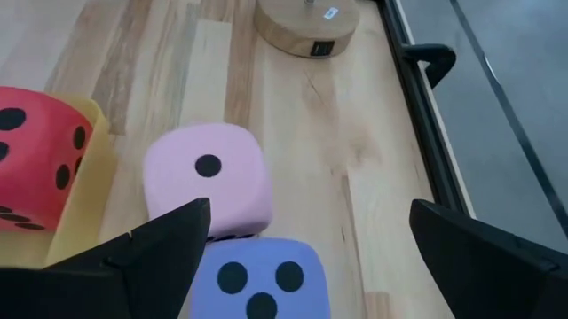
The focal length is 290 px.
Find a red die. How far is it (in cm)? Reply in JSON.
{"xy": [46, 129], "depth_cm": 18.0}
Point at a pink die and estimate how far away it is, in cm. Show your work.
Location: (204, 160)
Edge pixels: (145, 188), (268, 176)
Span in pixels = √((268 - 145)² + (188 - 176)²) = 124 px
Actual span ≈ 7.7 cm
Distance = focal length × actual span / span in pixels = 290 × 7.7 / 124 = 18.0 cm
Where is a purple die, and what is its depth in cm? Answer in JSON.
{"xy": [259, 282], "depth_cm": 16.2}
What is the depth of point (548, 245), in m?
1.33
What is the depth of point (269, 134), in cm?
30.6
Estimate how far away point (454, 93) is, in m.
1.68
